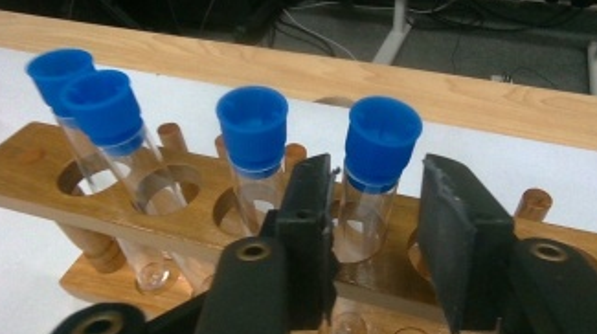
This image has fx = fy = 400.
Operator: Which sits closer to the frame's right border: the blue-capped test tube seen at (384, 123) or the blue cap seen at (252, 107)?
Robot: the blue-capped test tube
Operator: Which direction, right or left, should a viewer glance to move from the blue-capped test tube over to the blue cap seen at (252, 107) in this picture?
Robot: left
